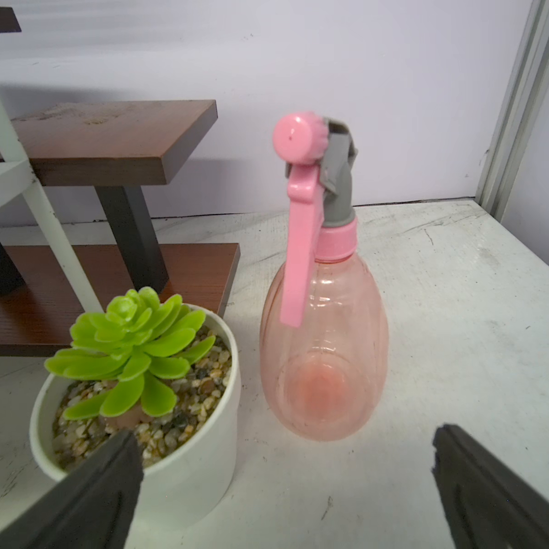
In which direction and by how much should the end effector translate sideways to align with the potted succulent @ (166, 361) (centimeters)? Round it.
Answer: 5 centimeters to the left.
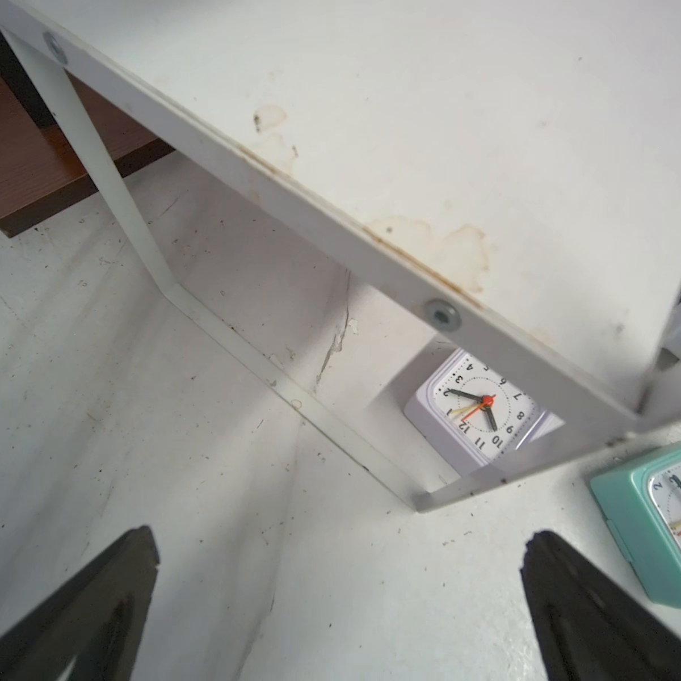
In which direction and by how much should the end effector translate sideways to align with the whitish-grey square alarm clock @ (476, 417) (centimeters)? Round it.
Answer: 8 centimeters to the right.
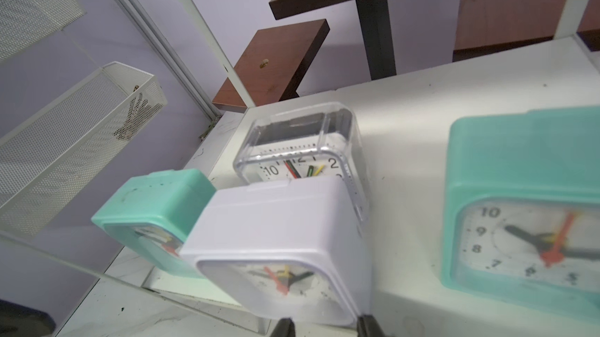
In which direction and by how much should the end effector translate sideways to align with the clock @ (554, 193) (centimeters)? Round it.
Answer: 5 centimeters to the right.
